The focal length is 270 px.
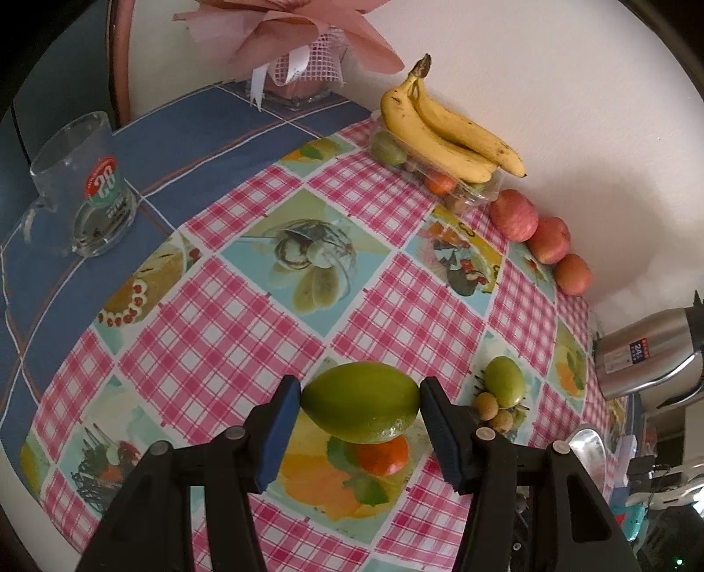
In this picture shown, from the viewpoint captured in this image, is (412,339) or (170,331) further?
(412,339)

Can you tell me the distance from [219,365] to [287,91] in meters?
0.384

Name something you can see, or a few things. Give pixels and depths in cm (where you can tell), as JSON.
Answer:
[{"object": "small orange", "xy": [382, 456], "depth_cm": 16.0}, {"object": "green mango", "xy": [360, 401], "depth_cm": 10.3}, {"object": "glass mug", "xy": [84, 189]}]

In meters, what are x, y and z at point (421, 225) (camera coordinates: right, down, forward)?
(0.073, -0.095, 0.289)

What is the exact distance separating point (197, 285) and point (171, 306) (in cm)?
2.7

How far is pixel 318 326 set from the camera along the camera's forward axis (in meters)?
0.210

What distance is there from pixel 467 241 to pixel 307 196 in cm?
19.8

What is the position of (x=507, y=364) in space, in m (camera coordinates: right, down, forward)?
(0.141, 0.051, 0.220)

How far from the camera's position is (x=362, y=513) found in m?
0.163

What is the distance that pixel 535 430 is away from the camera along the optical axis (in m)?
0.243

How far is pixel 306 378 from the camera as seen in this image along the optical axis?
19.3 centimetres

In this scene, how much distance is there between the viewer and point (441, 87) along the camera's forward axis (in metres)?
0.292

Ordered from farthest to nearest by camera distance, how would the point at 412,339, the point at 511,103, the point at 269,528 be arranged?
1. the point at 511,103
2. the point at 412,339
3. the point at 269,528

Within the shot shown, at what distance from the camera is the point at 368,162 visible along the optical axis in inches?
12.31

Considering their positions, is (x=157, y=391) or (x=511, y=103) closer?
(x=157, y=391)

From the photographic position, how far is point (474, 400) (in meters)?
0.232

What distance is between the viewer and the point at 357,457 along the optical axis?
18.1 centimetres

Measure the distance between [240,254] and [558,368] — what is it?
1.318ft
